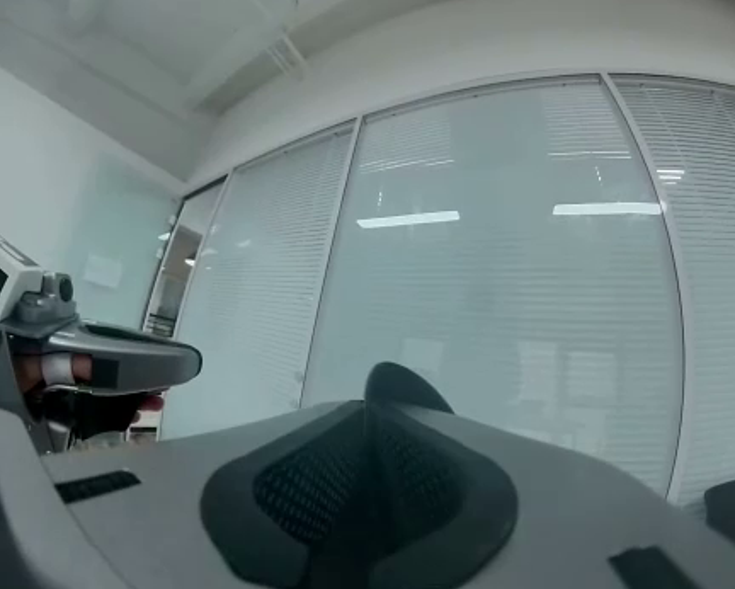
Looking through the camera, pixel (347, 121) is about 1076 mm away.
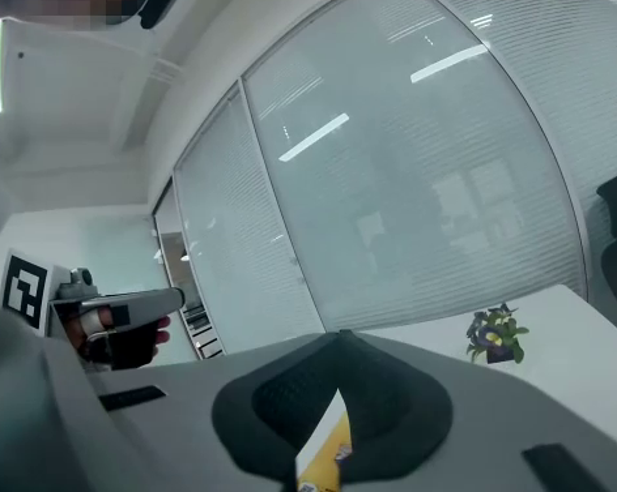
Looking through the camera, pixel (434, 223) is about 550 mm away.
